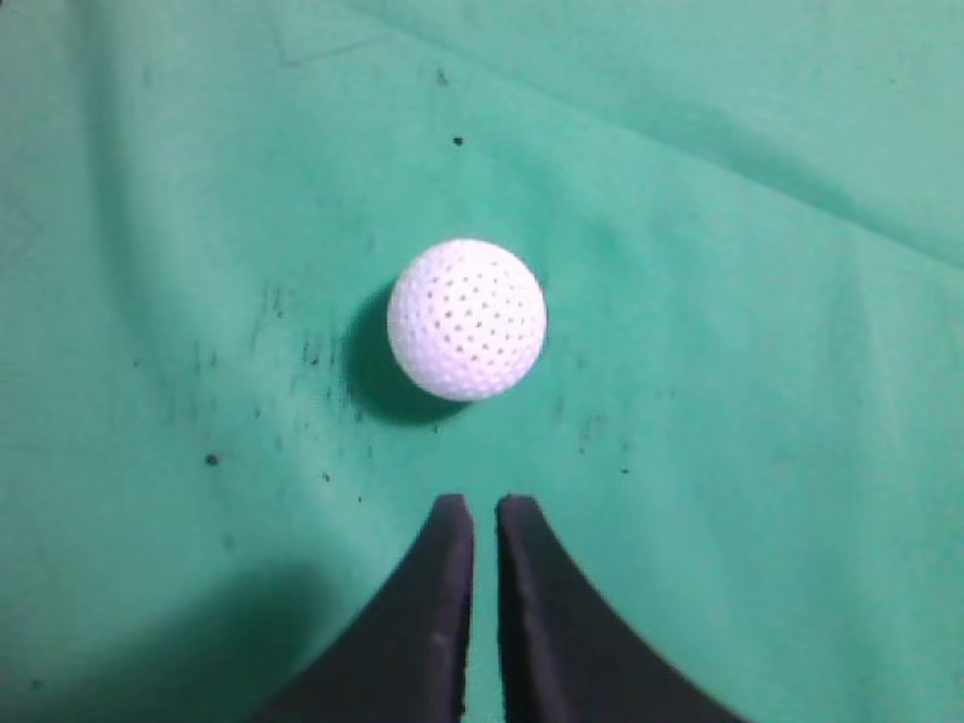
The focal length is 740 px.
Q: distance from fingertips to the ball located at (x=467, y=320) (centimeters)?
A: 6.1 centimeters
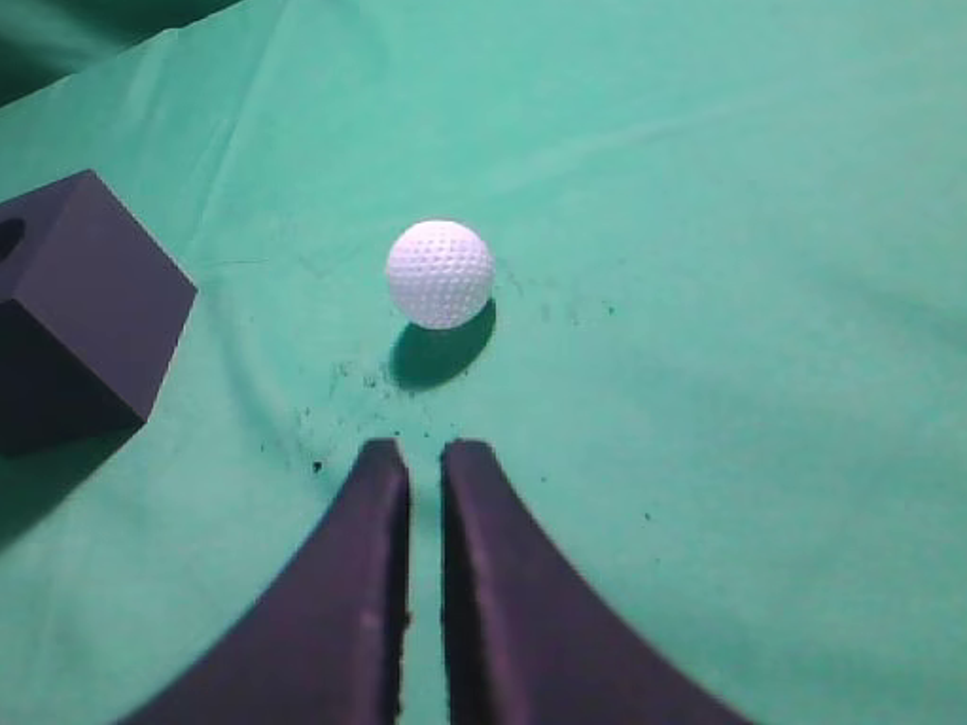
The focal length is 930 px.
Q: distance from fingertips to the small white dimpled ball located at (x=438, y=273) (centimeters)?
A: 18.2 centimeters
